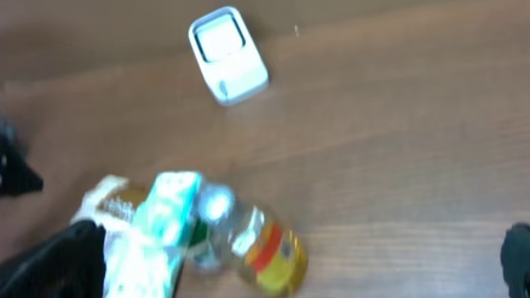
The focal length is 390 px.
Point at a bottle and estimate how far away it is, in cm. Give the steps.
Location: (254, 244)
Opposite edges: (228, 261), (270, 212)
Apparent span = √((270 - 228)² + (261 - 212)²) = 65 px
Physical span ≈ 5.1 cm
Depth = focal length · physical span / apparent span = 390 · 5.1 / 65 = 30.6 cm
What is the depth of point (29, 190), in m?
0.42
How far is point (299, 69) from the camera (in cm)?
62.8
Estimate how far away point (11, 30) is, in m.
0.77
